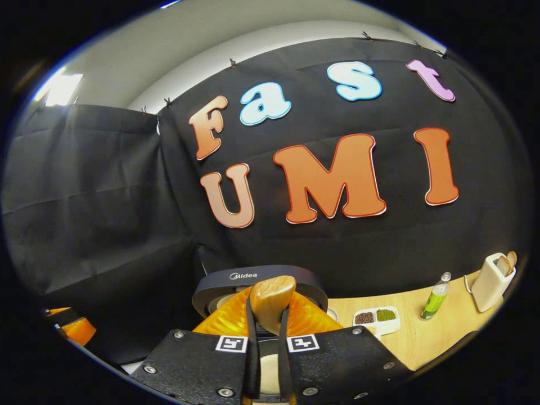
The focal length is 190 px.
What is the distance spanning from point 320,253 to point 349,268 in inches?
5.30

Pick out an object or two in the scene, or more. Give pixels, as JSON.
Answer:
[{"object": "white chopstick holder", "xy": [490, 281]}, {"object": "green bottle", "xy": [435, 298]}]

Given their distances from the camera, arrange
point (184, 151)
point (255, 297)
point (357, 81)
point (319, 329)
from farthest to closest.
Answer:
1. point (184, 151)
2. point (357, 81)
3. point (255, 297)
4. point (319, 329)

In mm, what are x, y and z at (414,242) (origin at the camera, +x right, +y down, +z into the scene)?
(540, 163, 499)

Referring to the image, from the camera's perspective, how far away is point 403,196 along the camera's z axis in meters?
0.507

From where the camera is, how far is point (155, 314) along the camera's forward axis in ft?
1.992

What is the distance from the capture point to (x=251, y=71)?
67.9 centimetres

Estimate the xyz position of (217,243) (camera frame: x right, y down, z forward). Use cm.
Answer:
(-30.2, 26.6, 98.4)

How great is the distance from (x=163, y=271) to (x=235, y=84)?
45.31 inches

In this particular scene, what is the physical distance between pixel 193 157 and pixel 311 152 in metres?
0.625

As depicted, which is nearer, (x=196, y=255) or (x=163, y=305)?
(x=163, y=305)

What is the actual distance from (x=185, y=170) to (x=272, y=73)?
29.69 inches

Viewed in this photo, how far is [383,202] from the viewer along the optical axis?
53.9cm

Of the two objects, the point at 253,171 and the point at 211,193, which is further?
the point at 211,193

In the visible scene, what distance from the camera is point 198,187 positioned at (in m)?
0.947

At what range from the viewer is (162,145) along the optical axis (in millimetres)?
969

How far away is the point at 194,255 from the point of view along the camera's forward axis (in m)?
0.976

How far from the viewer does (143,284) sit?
62.2 cm
